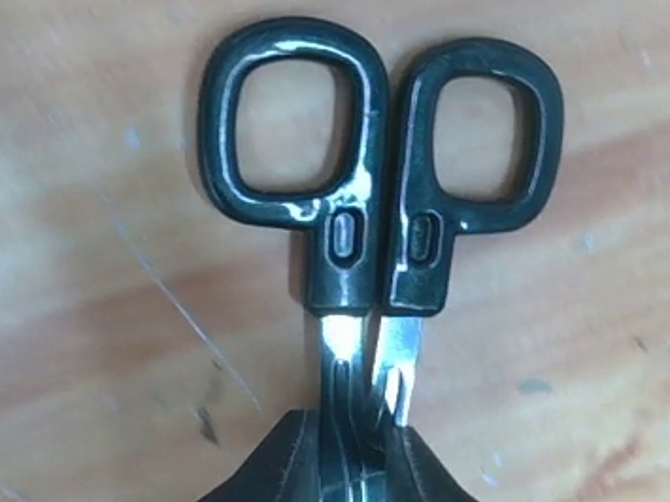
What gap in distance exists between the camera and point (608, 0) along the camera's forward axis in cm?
14.5

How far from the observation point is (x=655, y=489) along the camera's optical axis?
6.77 inches

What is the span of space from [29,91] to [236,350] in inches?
2.08

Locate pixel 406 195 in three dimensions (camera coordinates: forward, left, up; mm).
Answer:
(138, -12, 9)

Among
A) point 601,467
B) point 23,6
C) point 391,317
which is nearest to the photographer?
point 23,6

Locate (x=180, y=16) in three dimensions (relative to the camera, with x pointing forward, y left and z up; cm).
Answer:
(12.9, 2.4, 3.6)

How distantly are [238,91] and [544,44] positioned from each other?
54mm

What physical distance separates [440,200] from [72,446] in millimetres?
76

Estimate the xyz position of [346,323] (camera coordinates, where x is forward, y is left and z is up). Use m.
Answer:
(0.143, -0.002, -0.013)

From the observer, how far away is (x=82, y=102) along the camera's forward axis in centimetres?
12.9

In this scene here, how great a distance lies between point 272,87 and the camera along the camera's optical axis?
135mm

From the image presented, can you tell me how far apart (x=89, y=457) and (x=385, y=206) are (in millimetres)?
68

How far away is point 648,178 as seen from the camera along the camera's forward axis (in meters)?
0.15

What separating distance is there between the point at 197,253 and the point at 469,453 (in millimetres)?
67

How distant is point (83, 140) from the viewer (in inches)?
5.11

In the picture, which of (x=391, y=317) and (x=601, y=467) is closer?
(x=391, y=317)

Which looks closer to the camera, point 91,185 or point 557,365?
point 91,185

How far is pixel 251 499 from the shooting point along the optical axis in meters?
0.10

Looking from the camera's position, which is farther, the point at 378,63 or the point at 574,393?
the point at 574,393

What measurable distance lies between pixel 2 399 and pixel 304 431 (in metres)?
0.05

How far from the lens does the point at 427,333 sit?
0.15 metres

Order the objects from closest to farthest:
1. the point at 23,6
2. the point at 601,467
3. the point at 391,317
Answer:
the point at 23,6, the point at 391,317, the point at 601,467

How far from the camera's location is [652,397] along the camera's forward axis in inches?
6.54
